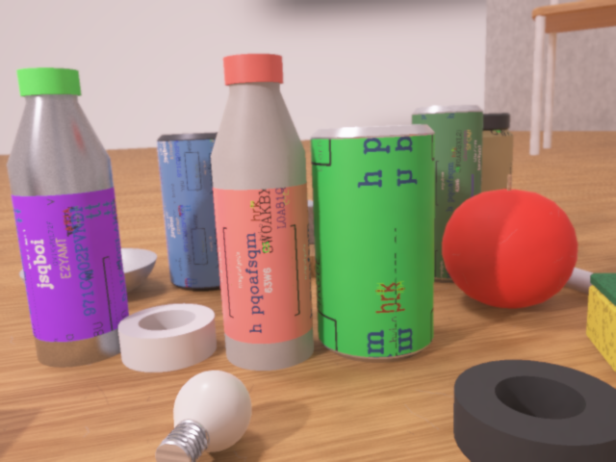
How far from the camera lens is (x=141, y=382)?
26.1 centimetres

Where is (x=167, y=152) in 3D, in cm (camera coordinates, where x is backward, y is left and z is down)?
(-38.5, 10.4, -5.9)

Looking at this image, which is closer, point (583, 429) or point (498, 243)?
point (583, 429)

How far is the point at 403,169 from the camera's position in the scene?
250 mm

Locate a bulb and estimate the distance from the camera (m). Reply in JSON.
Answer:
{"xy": [206, 417], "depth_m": 0.187}

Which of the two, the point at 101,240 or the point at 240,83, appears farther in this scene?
the point at 101,240

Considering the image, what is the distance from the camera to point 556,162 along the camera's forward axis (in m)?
1.40

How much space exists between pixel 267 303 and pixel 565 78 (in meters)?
4.56

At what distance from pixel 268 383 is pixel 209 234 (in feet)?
0.54

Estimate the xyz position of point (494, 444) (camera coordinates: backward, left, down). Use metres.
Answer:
(-0.179, -0.065, 0.074)

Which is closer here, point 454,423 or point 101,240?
point 454,423

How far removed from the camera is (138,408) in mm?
237

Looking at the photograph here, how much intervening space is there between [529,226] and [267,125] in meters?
0.17

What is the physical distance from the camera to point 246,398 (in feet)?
0.66

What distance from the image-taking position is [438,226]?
15.34 inches

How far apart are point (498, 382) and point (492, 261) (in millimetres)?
116

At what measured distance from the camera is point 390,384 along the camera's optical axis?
24.9 cm

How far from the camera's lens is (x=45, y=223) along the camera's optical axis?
266 mm
